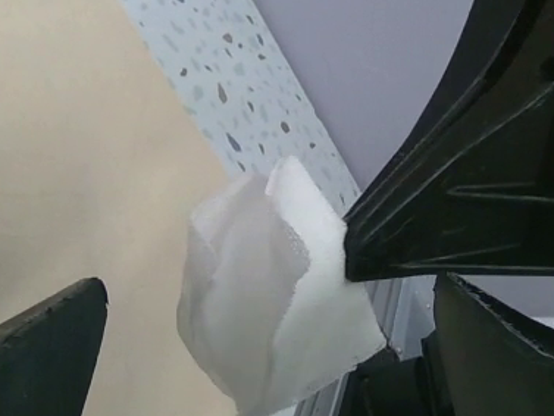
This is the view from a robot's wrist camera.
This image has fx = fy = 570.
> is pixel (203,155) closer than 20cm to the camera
No
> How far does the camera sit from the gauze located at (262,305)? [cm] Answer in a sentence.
Seen from the camera, the gauze located at (262,305) lies at a depth of 13.5cm.
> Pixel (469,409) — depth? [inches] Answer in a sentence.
The depth of pixel (469,409) is 4.6in.
